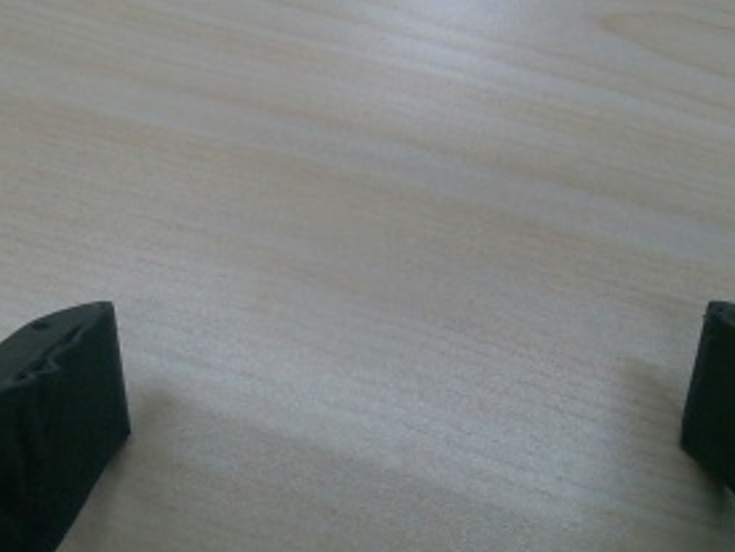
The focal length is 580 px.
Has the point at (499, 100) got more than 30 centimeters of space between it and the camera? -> no
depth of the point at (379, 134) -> approximately 13.1 centimeters
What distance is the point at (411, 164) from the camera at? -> approximately 12.8 centimeters
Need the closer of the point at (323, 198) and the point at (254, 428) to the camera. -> the point at (254, 428)
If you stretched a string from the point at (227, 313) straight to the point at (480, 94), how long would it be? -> approximately 7.8 centimeters
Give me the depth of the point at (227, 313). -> approximately 11.2 centimeters
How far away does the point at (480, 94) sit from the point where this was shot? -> approximately 13.7 centimeters
